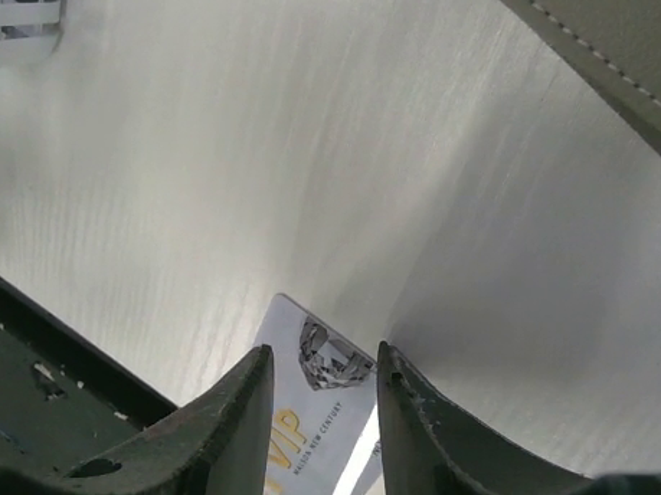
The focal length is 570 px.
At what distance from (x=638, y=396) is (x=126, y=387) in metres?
0.179

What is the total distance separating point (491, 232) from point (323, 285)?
4.8cm

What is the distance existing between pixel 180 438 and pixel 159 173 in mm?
101

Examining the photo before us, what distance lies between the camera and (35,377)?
0.242 metres

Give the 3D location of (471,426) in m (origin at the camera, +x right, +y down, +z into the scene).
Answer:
(0.023, 0.029, 0.090)

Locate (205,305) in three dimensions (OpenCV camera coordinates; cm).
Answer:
(-3.9, 1.8, 17.7)

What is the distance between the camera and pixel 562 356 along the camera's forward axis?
125 millimetres

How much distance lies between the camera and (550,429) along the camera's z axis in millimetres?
132

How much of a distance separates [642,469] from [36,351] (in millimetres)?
225

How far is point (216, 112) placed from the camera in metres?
0.150

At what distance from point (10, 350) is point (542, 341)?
223mm

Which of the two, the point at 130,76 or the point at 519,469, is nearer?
the point at 519,469

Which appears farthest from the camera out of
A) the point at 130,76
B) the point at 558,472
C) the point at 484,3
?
the point at 130,76

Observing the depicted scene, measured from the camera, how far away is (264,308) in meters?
0.165

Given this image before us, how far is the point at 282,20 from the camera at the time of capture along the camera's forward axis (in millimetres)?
132

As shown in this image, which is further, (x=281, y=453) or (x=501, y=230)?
(x=281, y=453)

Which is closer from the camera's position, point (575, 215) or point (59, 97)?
point (575, 215)

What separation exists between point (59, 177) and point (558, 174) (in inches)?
6.19

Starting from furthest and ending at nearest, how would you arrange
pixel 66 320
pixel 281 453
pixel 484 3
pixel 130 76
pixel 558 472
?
pixel 66 320
pixel 281 453
pixel 130 76
pixel 484 3
pixel 558 472

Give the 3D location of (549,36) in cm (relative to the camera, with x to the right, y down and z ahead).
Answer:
(3.5, -3.4, 9.2)

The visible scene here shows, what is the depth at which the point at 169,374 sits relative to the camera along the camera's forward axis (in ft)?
0.649

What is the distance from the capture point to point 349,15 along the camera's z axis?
124mm

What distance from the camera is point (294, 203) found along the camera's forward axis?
0.147 metres
